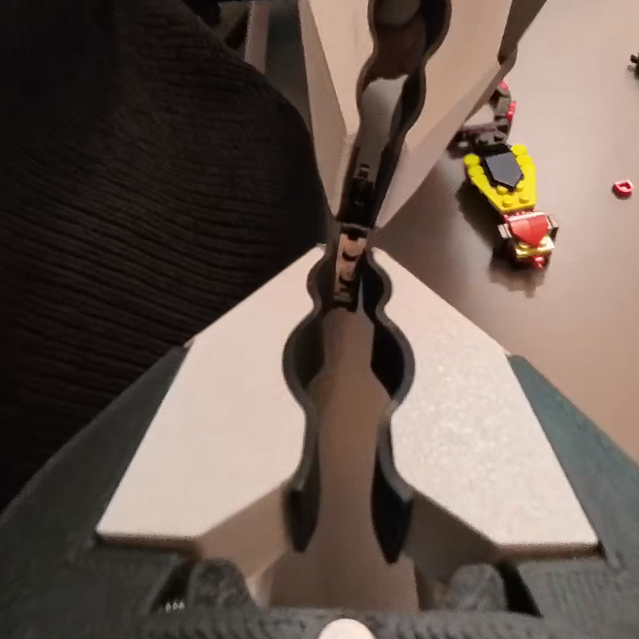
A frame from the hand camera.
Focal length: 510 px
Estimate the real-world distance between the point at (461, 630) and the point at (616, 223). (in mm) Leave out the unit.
235

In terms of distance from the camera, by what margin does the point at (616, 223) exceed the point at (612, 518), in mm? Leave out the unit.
168

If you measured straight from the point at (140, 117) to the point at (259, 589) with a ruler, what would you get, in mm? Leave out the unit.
189

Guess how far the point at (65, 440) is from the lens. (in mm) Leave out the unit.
170

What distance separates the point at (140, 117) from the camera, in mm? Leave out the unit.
213

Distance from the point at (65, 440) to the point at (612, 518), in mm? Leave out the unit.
159

